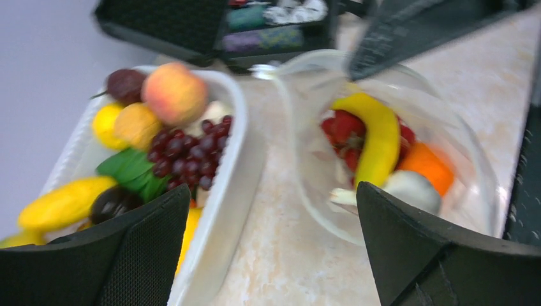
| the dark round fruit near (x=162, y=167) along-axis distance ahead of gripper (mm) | 126 |
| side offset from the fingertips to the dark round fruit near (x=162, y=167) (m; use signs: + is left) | +0.141 |
